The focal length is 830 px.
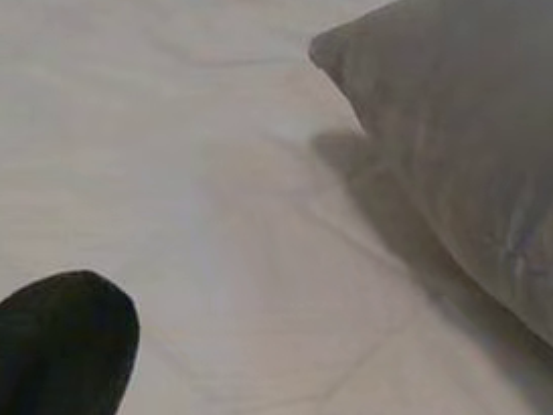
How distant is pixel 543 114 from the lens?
0.28m

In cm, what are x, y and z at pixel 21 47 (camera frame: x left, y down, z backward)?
(16.2, -10.1, -54.3)

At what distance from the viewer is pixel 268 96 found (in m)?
0.50

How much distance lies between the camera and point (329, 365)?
33.0cm

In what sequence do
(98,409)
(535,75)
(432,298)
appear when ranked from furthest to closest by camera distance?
1. (432,298)
2. (535,75)
3. (98,409)

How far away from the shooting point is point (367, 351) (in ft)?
1.10

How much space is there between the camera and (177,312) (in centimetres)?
35.4

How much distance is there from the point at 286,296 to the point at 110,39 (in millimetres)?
265

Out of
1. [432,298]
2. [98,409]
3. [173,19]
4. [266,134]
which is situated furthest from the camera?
[173,19]

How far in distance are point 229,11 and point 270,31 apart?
0.137 feet

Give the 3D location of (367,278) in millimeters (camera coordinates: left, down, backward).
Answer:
(-42, 33, -370)

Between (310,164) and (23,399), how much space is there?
0.37m

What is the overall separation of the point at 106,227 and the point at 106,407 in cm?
31.3

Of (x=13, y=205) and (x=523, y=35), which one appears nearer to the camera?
(x=523, y=35)

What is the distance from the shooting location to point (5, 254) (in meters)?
0.39

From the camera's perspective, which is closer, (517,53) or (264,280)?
(517,53)

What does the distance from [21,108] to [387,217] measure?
0.23 metres

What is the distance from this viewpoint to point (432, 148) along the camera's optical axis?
1.066ft

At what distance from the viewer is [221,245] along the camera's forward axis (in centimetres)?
38.9

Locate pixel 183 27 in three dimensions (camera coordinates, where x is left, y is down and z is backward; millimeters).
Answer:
(61, -119, -565)

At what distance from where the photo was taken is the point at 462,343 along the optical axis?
33.7cm

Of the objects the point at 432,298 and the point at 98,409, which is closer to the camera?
the point at 98,409

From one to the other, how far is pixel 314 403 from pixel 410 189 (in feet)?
0.33
